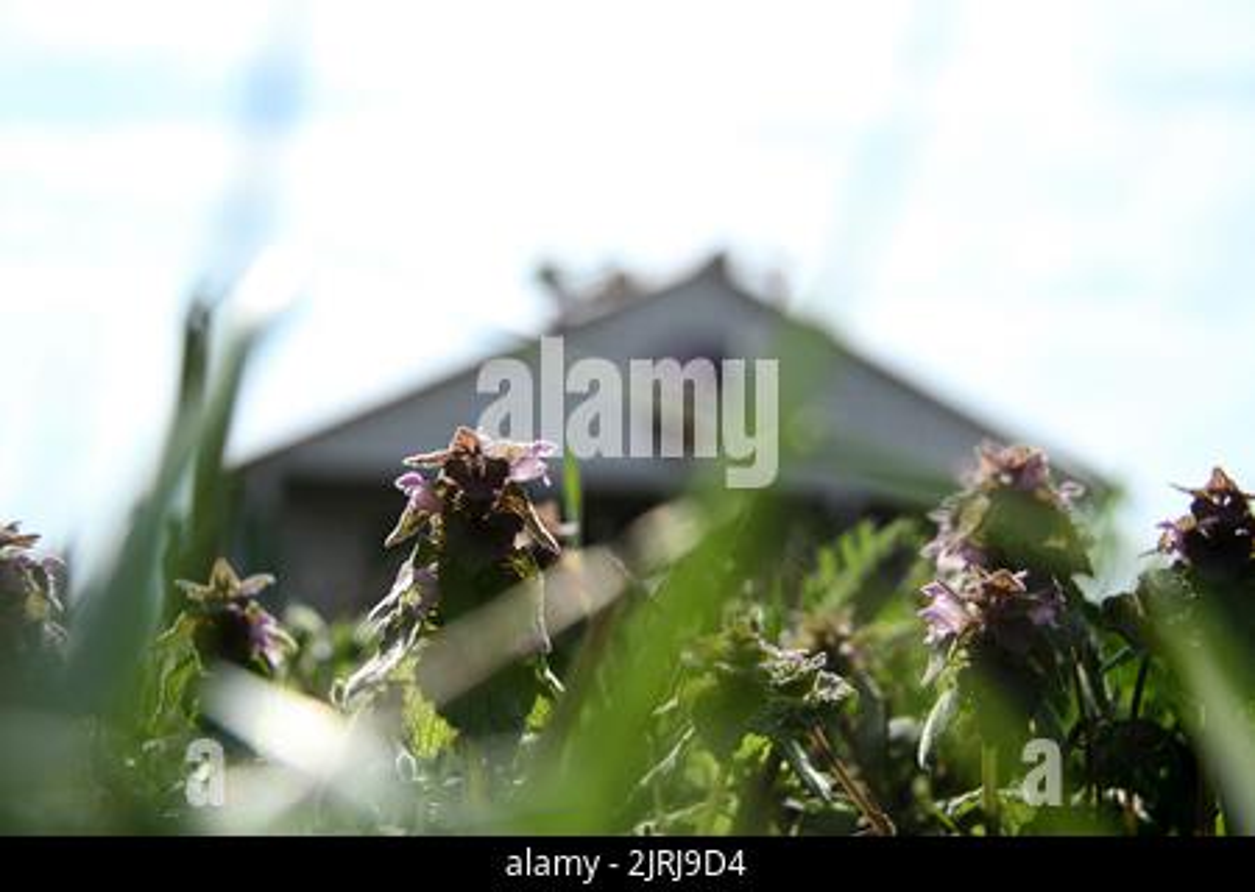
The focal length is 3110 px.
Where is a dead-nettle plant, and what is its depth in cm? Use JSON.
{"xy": [1008, 611], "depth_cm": 72.2}
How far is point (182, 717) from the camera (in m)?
0.709
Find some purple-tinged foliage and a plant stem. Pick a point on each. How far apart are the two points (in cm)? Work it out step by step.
Purple-tinged foliage: pixel (235, 620), depth ≈ 79.9 cm
Plant stem: pixel (854, 790), depth ≈ 73.2 cm
Offset across the image ≈ 15.8 cm
Depth offset = 79.9 - 73.2 = 6.7 cm
Distance = √(offset across the image² + depth offset²) = √(15.8² + 6.7²) = 17.2 cm
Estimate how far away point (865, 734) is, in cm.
82.8
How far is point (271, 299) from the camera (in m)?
0.507
